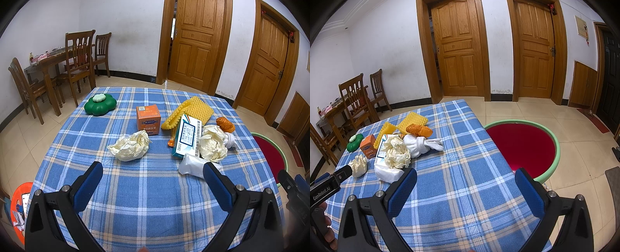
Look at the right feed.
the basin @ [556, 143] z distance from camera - 10 in
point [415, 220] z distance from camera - 6 in
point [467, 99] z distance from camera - 77 in
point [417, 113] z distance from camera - 18 in
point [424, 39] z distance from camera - 50 in
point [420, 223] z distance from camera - 5 in
